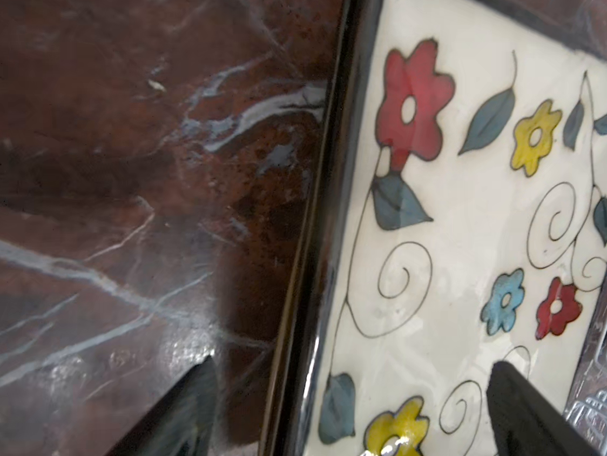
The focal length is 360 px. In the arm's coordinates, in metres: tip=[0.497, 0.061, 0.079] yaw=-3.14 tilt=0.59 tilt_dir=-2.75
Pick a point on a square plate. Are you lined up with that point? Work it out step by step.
Square plate: at (485, 125)
Spot straight below the gripper: (314, 340)
Offset right in the picture: about 0.081 m
Offset up in the picture: about 0.054 m
Picture right, in the arm's axes = (cos(yaw), sin(yaw)) = (cos(-3.14), sin(-3.14)) = (-1.000, -0.002)
Picture up, in the arm's axes = (-sin(yaw), cos(yaw)) = (0.002, -1.000)
Move = offset right * picture right + offset up * picture up = 0.081 * (-1.000, -0.002) + 0.054 * (0.002, -1.000) = (-0.081, -0.054) m
Goal = tip + move = (0.497, 0.061) + (-0.081, -0.054) = (0.416, 0.007) m
Distance to move = sqrt((-0.081)^2 + (-0.054)^2) = 0.097 m
Lined up (within 0.02 m)? 0.097 >= 0.02, so no
